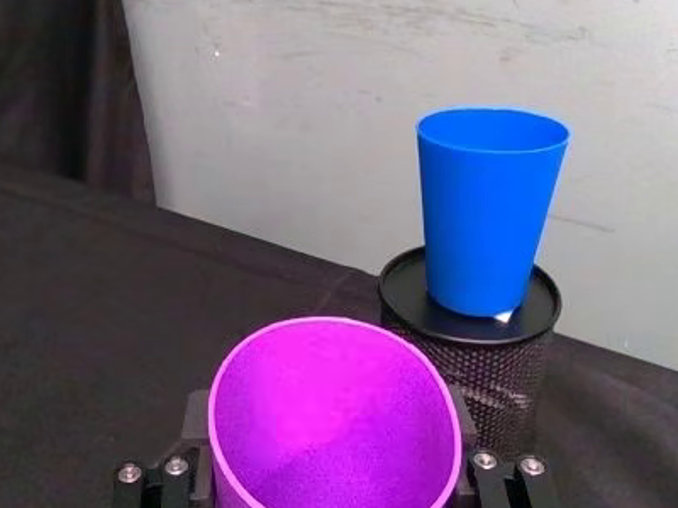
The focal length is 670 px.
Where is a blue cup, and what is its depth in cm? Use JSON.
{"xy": [489, 160], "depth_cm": 26.0}
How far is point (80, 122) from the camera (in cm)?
94.7
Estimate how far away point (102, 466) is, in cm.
35.0
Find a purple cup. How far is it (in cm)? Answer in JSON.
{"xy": [334, 430], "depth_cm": 16.7}
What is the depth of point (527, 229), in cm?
27.9
